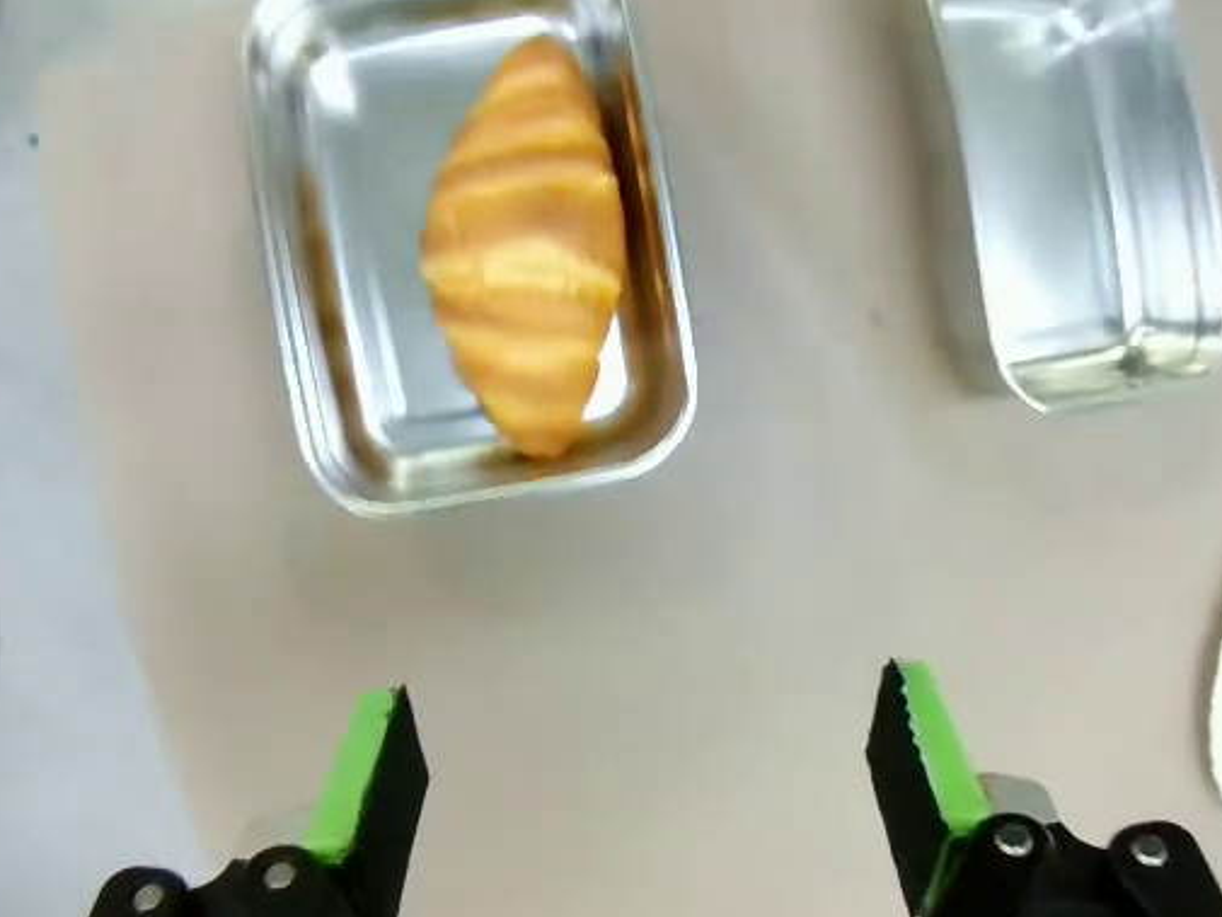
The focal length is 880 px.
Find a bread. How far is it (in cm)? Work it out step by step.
Pixel: (521, 245)
Edges: (421, 257), (626, 242)
Apparent size = sqrt((626 - 421)^2 + (257 - 242)^2) = 206 px
Physical size: about 6.8 cm
Depth = focal length * physical size / apparent size = 880 * 6.8 / 206 = 29.0 cm
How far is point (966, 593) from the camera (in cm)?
35.5
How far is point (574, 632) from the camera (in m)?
0.342
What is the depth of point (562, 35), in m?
0.298
